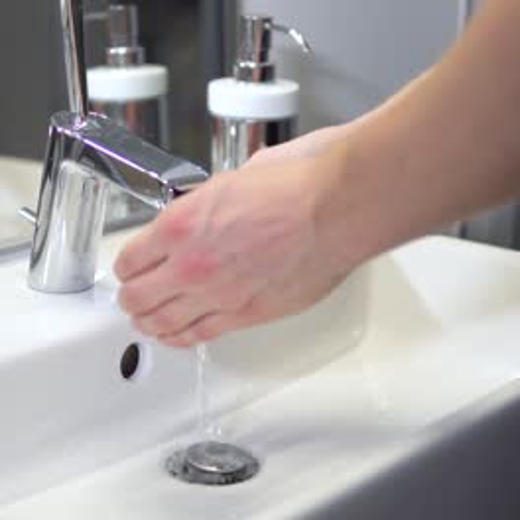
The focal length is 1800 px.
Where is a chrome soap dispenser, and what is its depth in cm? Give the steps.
Location: (253, 97)
Edges: (233, 168), (272, 18)
Span in pixels = sqrt((272 - 233)**2 + (168 - 18)**2) = 155 px
True span ~ 12.7 cm
Distance = focal length * true span / span in pixels = 1800 * 12.7 / 155 = 147.5 cm
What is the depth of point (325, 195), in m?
1.044
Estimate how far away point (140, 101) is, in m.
1.520
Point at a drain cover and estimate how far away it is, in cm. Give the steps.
Location: (213, 463)
Edges: (166, 463), (259, 465)
Span in pixels = sqrt((259 - 166)**2 + (465 - 463)**2) = 93 px
True span ~ 6.4 cm
Distance = focal length * true span / span in pixels = 1800 * 6.4 / 93 = 123.9 cm
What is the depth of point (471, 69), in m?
1.016
